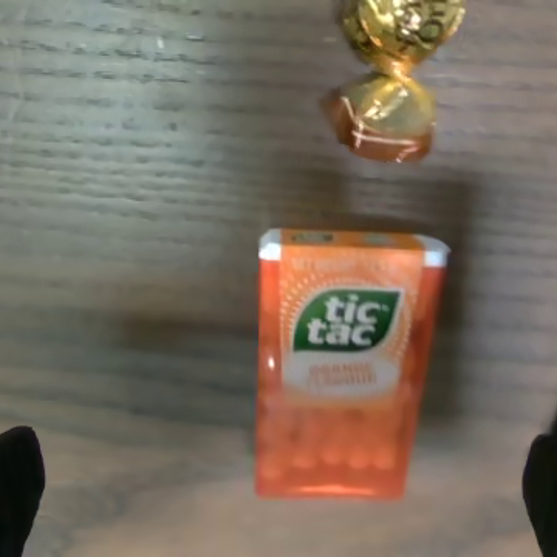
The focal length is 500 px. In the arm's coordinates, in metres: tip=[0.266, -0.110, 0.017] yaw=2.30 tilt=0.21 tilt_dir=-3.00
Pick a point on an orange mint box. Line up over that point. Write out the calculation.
Orange mint box: pixel (348, 359)
Where the gripper would land: (270, 425)
Offset right in the picture ≈ 0.016 m
Offset up in the picture ≈ 0.016 m
Picture right, in the arm's axes = (cos(yaw), sin(yaw)) = (cos(2.30), sin(2.30)) = (-0.666, 0.746)
Picture up, in the arm's axes = (-sin(yaw), cos(yaw)) = (-0.746, -0.666)
Move = offset right * picture right + offset up * picture up = 0.016 * (-0.666, 0.746) + 0.016 * (-0.746, -0.666) = (-0.023, 0.001) m
New position = tip + move = (0.266, -0.110) + (-0.023, 0.001) = (0.243, -0.109) m
Length of the move = sqrt((-0.023)^2 + 0.001^2) = 0.023 m
Lined up to begin with (within 0.02 m)? 0.023 >= 0.02, so no
